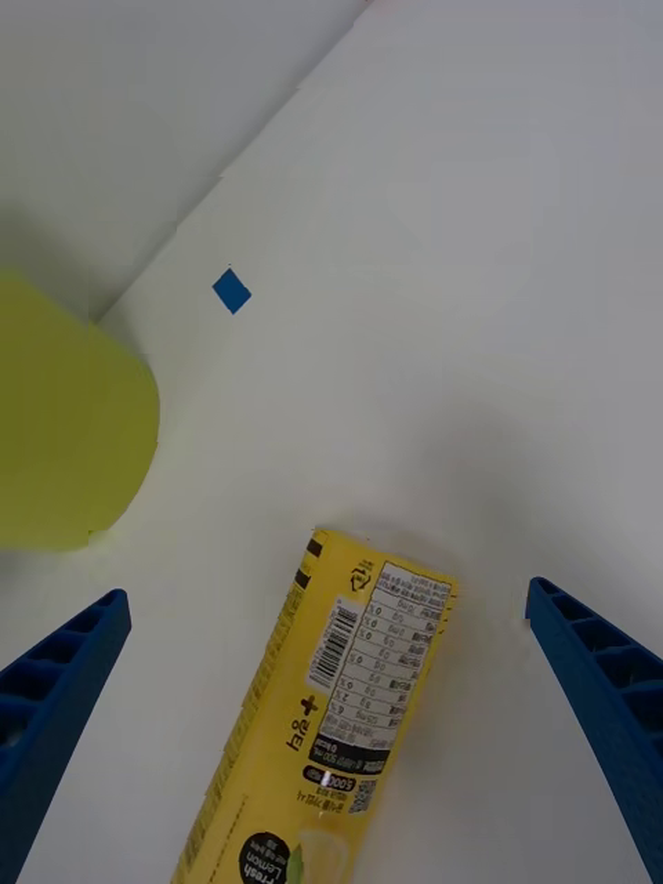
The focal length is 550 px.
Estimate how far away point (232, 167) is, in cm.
42.3
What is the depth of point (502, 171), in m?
0.296
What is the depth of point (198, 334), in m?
0.380
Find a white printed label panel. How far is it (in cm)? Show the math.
Pixel: (386, 642)
Edges: (341, 769), (415, 574)
Apparent size = √((415 − 341)² + (769 − 574)²) = 209 px
Actual size ≈ 7.2 cm
Distance from the camera = focal length × actual size ÷ apparent size = 550 × 7.2 ÷ 209 = 18.9 cm
